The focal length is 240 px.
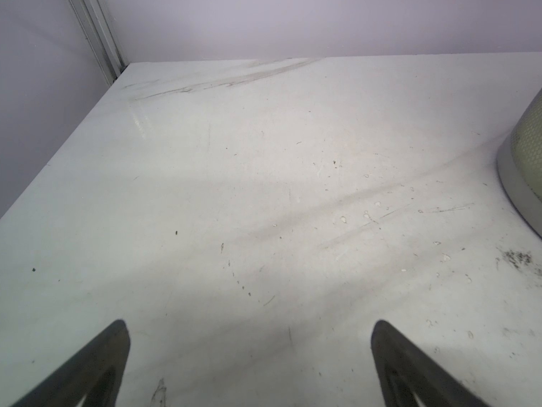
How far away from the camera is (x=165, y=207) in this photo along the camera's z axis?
0.202 meters

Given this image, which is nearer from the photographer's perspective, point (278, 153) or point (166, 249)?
point (166, 249)

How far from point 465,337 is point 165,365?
172mm

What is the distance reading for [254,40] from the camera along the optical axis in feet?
1.241

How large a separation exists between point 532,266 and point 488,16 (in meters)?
0.363

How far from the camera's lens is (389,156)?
23.9 cm

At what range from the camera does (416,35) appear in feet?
1.228

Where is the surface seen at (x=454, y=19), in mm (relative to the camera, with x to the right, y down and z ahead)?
(260, -246, 359)

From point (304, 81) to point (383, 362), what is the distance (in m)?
0.316

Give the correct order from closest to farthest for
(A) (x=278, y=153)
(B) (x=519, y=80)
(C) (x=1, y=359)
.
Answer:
(C) (x=1, y=359), (A) (x=278, y=153), (B) (x=519, y=80)

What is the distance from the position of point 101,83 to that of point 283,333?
0.441 metres

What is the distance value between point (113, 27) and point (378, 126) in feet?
1.391

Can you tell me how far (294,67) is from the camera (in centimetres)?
35.6

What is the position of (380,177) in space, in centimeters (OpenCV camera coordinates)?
(9.7, -2.2, 22.4)

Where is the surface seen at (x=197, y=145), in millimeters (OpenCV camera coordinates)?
(-80, -58, 251)

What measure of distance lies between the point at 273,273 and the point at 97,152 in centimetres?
22.6

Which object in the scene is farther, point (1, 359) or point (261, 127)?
point (261, 127)

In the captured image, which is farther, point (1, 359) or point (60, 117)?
point (60, 117)

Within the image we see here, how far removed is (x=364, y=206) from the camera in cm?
20.4

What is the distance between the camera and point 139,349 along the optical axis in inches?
5.51

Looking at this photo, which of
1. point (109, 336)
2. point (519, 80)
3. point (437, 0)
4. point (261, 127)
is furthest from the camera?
point (437, 0)

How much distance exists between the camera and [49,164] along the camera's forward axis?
235 mm

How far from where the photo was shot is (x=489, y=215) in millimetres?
199
